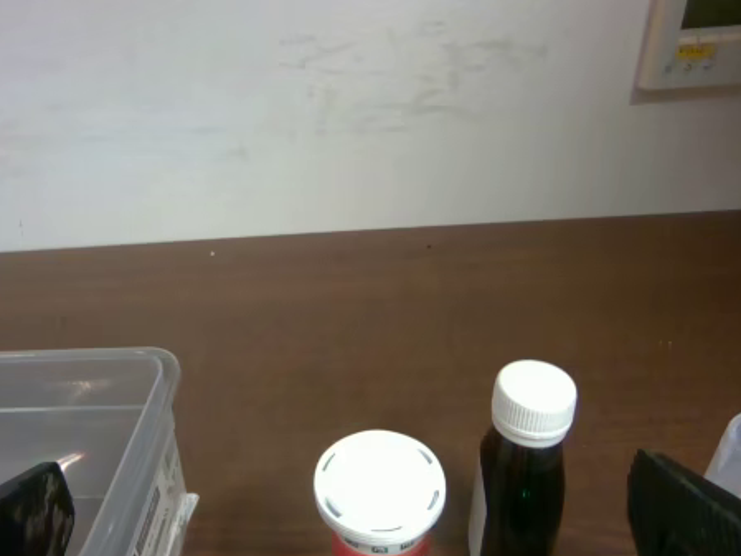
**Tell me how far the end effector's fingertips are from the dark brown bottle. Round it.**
14 cm.

